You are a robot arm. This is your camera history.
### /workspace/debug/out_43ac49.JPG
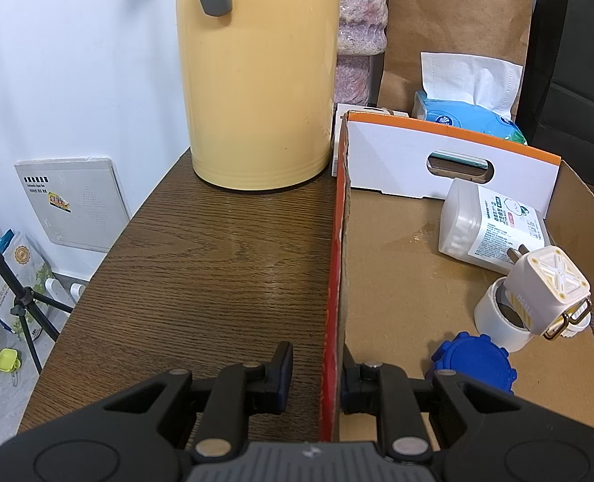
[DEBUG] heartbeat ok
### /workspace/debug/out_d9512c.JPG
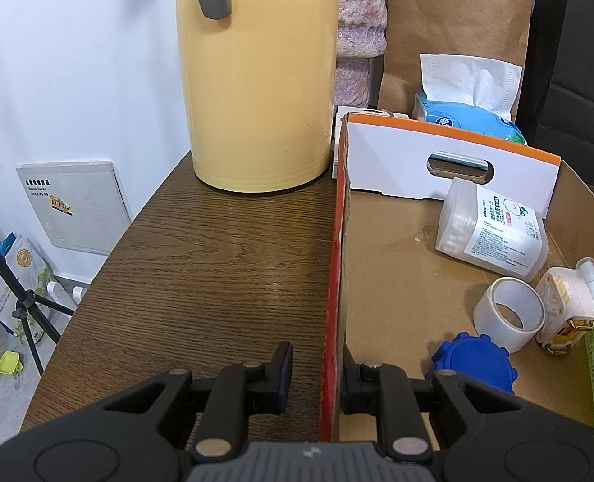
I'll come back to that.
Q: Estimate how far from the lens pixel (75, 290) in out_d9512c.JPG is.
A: about 1016 mm
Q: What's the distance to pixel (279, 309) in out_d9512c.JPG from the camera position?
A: about 212 mm
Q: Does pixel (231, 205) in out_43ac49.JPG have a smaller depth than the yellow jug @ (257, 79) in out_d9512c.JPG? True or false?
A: false
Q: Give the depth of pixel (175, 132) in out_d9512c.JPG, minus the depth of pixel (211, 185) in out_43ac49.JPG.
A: 317 mm
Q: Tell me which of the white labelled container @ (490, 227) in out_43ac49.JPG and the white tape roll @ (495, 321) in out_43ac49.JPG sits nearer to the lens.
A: the white tape roll
